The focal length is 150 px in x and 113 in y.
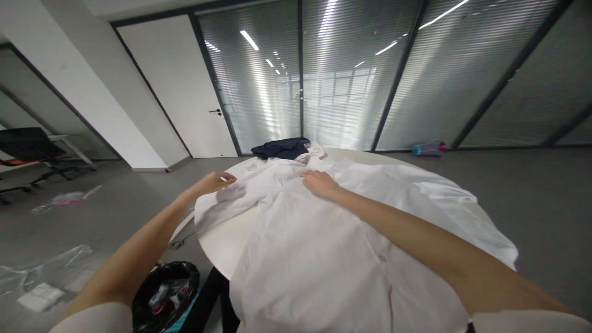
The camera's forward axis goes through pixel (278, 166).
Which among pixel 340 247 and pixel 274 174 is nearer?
pixel 340 247

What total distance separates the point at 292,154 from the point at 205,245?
43.9 centimetres

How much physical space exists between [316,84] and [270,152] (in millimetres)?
7009

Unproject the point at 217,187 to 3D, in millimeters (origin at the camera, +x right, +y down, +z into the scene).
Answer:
(-167, 75, 399)

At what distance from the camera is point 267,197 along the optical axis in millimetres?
426

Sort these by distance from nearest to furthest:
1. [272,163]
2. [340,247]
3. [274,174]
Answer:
[340,247] → [274,174] → [272,163]

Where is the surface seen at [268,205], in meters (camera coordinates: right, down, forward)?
(-0.029, 0.146, 0.418)

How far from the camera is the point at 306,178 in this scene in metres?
0.43

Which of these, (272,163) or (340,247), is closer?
(340,247)

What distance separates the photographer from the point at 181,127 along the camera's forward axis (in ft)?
7.54

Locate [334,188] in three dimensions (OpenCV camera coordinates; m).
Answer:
(0.146, 0.076, 0.381)

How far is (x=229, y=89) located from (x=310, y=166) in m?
2.02

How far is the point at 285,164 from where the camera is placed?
21.35 inches

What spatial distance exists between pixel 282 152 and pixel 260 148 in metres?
0.15

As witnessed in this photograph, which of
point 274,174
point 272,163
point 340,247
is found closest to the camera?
point 340,247

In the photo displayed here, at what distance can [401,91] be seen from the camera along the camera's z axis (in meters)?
1.79

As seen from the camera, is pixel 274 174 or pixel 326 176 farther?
pixel 274 174

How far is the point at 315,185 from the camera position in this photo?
41.1 centimetres

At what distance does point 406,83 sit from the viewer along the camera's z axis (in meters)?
1.76

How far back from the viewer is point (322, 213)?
0.37 metres

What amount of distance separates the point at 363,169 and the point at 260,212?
1.388ft

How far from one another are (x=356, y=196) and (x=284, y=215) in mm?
186

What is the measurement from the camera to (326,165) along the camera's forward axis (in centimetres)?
59.2
